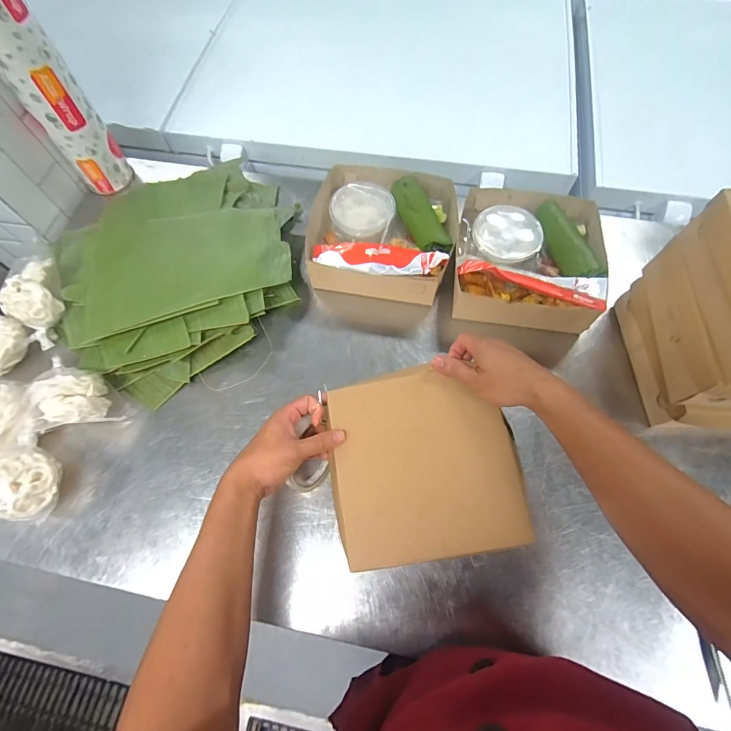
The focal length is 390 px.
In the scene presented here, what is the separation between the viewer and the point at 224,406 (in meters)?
0.560

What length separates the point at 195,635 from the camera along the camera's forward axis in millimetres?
319

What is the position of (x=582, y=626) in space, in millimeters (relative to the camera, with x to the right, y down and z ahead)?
(245, 295, 438)

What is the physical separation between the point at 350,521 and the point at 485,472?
15.7 cm

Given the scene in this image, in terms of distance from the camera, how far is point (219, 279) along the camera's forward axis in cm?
56.6

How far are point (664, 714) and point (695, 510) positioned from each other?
0.150 metres

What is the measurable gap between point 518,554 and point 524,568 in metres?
0.016

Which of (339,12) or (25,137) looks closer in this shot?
(25,137)

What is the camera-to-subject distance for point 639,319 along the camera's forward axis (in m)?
0.539

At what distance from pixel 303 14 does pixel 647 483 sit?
1.357m

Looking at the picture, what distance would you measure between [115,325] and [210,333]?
131mm

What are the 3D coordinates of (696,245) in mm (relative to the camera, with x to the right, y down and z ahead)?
(380, -137, 446)

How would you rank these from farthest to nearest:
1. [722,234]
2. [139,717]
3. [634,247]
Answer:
[634,247] > [722,234] > [139,717]

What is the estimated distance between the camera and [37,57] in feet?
1.786

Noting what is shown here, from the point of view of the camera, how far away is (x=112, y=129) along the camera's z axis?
2.707 ft

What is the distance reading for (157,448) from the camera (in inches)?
21.17

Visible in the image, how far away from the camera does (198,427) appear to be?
0.550 meters

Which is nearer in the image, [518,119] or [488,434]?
[488,434]

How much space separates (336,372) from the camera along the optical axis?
574mm

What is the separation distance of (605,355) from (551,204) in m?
0.247

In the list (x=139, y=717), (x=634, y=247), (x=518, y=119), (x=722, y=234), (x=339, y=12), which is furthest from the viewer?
(x=339, y=12)

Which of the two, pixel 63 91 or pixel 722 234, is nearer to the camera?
pixel 722 234

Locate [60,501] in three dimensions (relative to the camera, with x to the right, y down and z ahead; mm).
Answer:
(-401, 179, 511)
